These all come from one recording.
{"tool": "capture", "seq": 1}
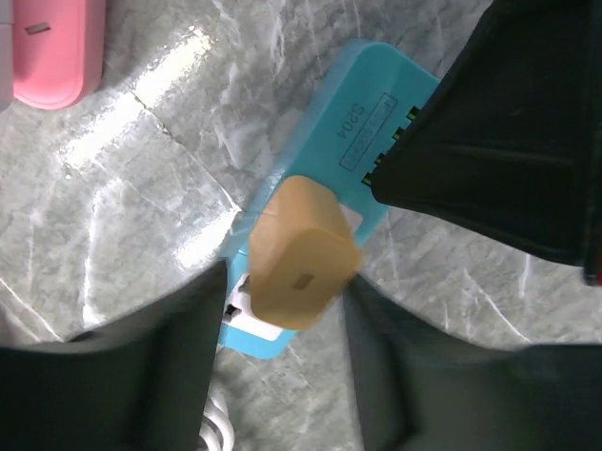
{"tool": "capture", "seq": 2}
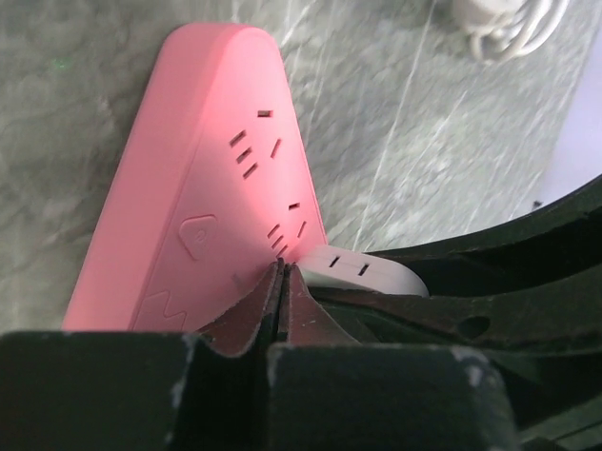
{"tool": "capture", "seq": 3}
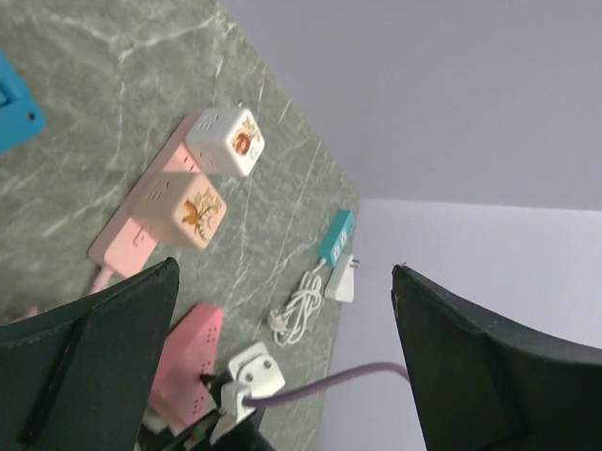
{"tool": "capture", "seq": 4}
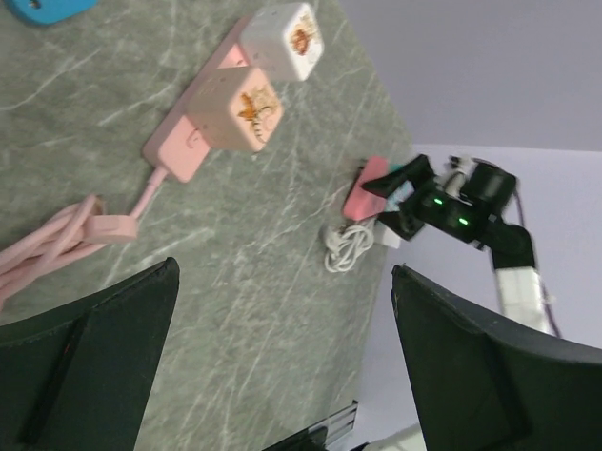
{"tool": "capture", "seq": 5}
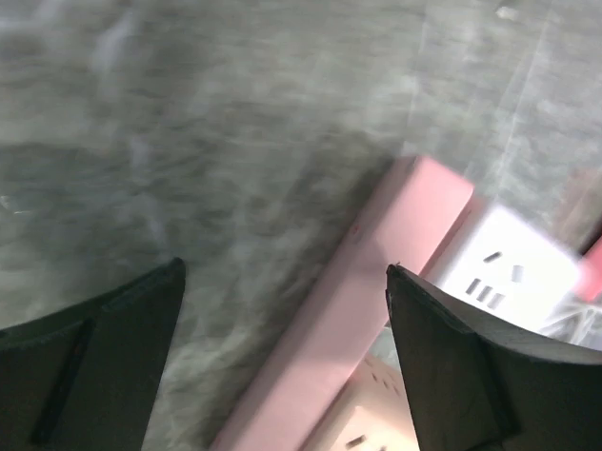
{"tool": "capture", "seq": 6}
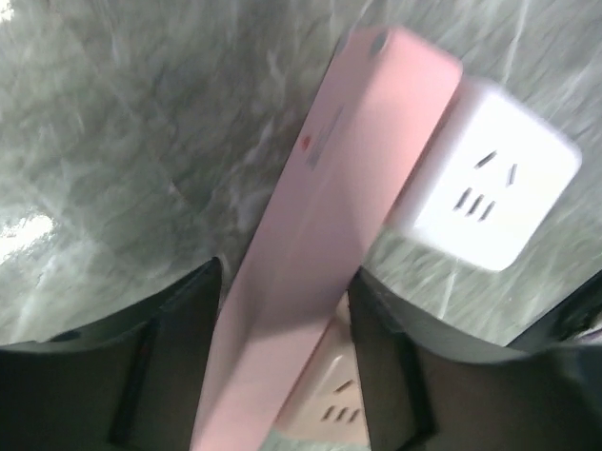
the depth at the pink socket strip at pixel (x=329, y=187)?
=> 11.6 centimetres
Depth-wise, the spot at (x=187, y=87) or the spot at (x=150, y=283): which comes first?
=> the spot at (x=187, y=87)
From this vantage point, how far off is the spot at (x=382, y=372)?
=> 8.8 centimetres
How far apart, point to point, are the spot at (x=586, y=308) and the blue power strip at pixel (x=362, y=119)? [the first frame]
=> 21.4 centimetres
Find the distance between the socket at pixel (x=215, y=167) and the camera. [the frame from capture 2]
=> 11.1 centimetres
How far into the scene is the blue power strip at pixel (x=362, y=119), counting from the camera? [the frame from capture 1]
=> 14.5 centimetres
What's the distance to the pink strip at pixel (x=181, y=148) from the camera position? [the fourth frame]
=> 33.2 centimetres
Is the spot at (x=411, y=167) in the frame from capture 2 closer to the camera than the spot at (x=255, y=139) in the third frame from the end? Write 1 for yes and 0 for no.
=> 1
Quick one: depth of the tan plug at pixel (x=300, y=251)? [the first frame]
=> 11.9 centimetres
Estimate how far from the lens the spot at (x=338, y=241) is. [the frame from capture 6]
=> 12.3 centimetres
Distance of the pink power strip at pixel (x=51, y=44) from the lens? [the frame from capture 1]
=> 12.4 centimetres
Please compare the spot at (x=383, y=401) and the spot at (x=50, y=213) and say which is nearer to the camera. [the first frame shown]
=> the spot at (x=383, y=401)
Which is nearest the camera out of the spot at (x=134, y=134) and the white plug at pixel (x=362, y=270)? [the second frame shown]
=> the spot at (x=134, y=134)
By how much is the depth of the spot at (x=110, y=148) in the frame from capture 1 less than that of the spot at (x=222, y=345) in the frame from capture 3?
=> 36.0 centimetres
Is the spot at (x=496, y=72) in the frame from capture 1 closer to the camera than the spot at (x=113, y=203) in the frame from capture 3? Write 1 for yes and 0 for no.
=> 1
